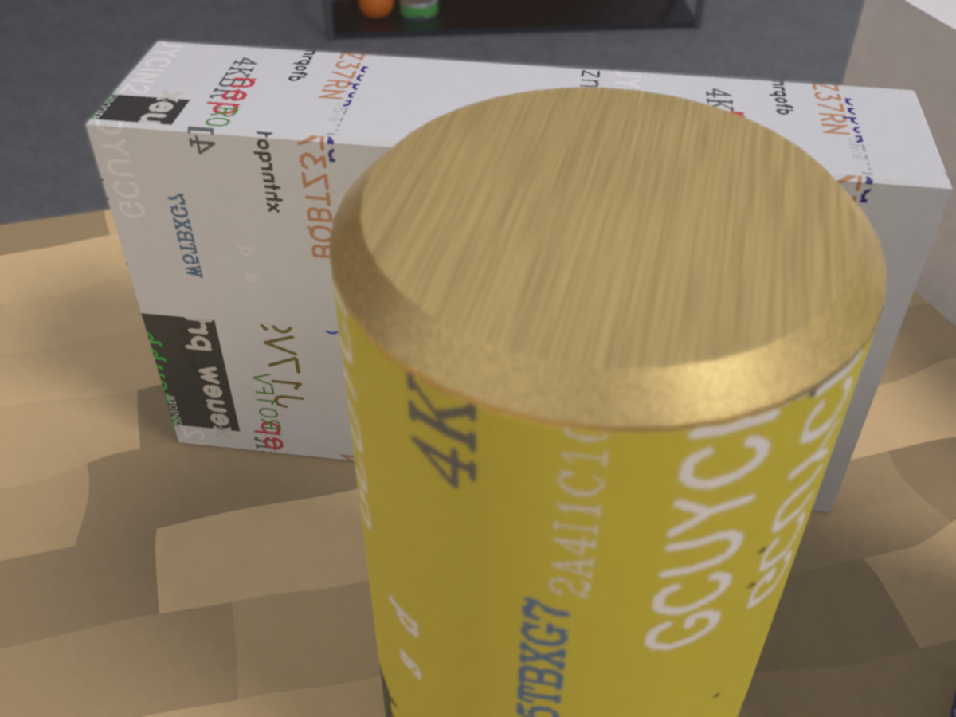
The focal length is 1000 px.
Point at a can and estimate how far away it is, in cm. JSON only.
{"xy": [592, 397], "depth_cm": 9.7}
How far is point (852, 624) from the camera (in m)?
0.216
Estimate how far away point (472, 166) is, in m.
0.124
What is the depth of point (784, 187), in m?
0.120
